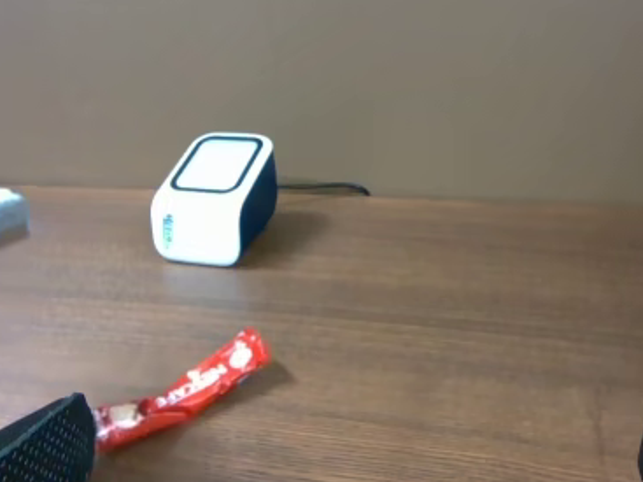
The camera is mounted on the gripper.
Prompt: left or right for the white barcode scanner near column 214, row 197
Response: Left.

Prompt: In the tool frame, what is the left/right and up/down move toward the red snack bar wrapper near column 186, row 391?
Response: Left by 0.115 m, then down by 0.174 m.

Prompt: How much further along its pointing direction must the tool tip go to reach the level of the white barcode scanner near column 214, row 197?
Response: About 0.390 m.

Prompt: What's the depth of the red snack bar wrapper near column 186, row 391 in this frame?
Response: About 0.354 m.

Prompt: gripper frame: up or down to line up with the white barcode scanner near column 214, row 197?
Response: Down.

